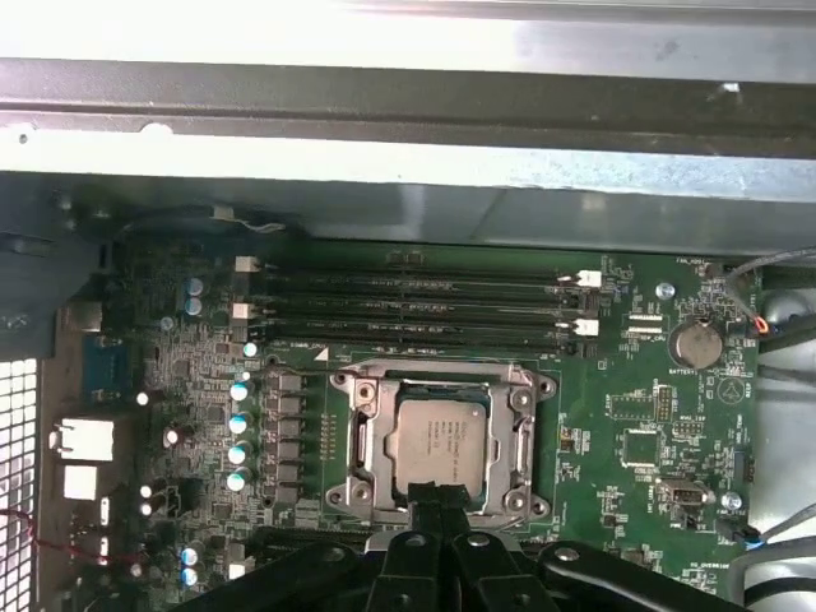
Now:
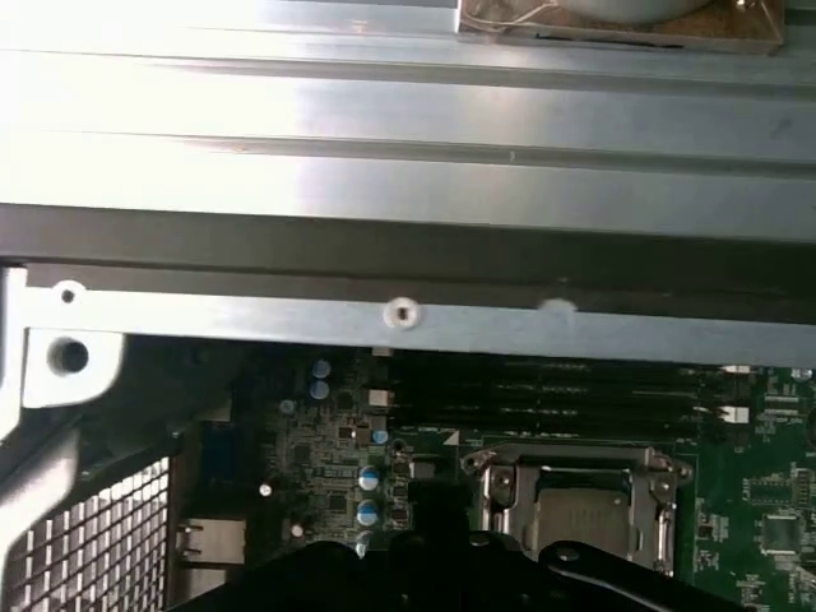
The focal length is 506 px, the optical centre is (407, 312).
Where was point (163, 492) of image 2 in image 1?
[31, 391]
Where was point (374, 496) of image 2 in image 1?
[250, 408]
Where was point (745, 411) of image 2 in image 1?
[595, 323]
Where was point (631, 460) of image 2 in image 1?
[494, 376]
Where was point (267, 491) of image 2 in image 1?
[144, 400]
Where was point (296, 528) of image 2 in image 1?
[171, 434]
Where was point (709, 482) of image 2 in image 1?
[572, 398]
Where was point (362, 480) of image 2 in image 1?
[233, 390]
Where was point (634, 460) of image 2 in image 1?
[496, 376]
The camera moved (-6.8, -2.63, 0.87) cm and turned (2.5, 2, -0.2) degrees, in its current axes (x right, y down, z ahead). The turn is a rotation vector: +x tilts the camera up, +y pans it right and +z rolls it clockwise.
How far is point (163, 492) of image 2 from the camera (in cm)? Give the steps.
In image 1: (31, 391)
Lens distortion: small
With the camera's turn undone = (31, 391) rotated by (-2.5, -2, 0.2) degrees = (-1, 415)
Disparity in x = -1 − 163 = -164 px
Pixels from centre = -1 − 407 = -408 px
Depth = (focal length × move right − pixels from centre × move ahead) / disparity = (506 × (-6.8) − (-408) × 0.87) / (-164) = (-3440.8 − (-354.96)) / (-164) = -3085.84 / (-164) = 18.8 cm
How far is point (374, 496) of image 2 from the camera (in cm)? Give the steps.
In image 1: (250, 408)
Lens distortion: small
With the camera's turn undone = (250, 408) rotated by (-2.5, -2, 0.2) degrees = (228, 432)
Disparity in x = 228 − 374 = -146 px
Pixels from centre = 228 − 407 = -179 px
Depth = (focal length × move right − pixels from centre × move ahead) / disparity = (506 × (-6.8) − (-179) × 0.87) / (-146) = (-3440.8 − (-155.73)) / (-146) = -3285.07 / (-146) = 22.5 cm
